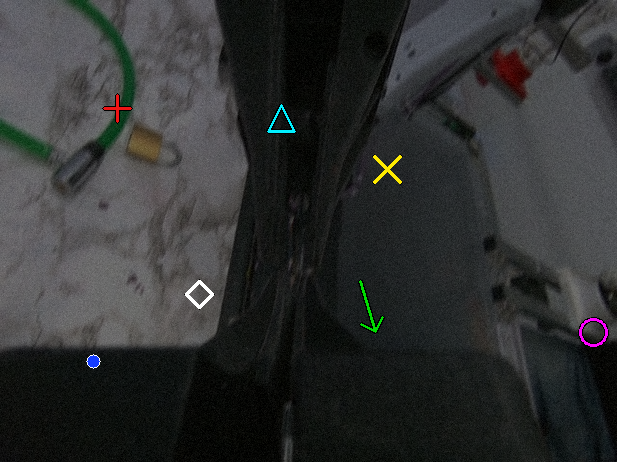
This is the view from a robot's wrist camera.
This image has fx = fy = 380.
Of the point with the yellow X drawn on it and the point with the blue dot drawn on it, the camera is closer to the point with the blue dot drawn on it.
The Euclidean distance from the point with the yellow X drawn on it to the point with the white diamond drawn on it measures 42.3 cm.
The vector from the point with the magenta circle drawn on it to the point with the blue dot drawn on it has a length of 107.3 cm.
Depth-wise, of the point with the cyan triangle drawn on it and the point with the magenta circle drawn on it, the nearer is the point with the cyan triangle drawn on it.
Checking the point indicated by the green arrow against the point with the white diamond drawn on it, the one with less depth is the point with the white diamond drawn on it.
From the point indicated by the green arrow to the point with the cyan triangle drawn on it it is 43.0 cm.
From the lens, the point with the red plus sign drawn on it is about 41.6 cm away.
